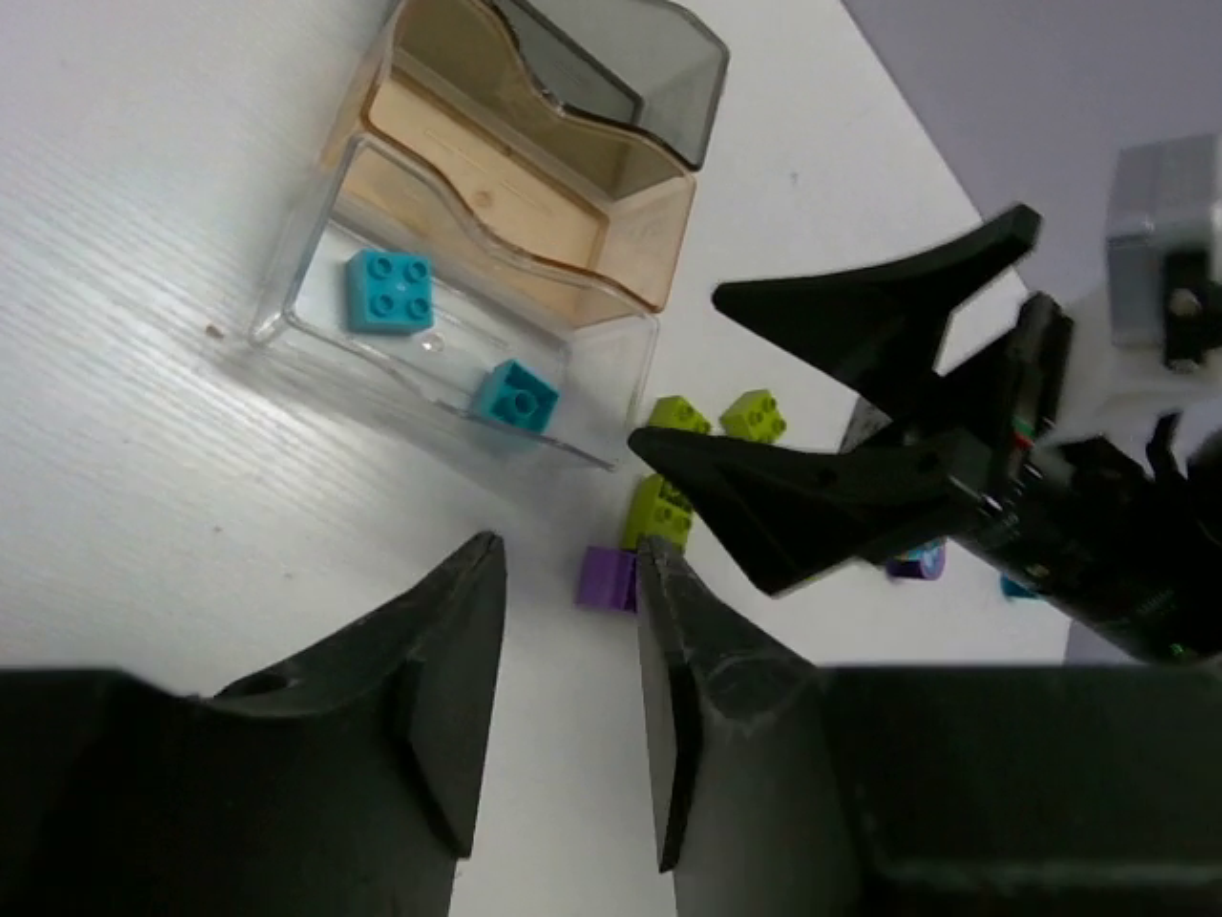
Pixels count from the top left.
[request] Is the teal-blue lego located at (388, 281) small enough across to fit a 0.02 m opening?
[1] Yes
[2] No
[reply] 2
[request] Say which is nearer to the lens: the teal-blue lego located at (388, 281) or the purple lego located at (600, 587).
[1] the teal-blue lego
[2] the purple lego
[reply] 2
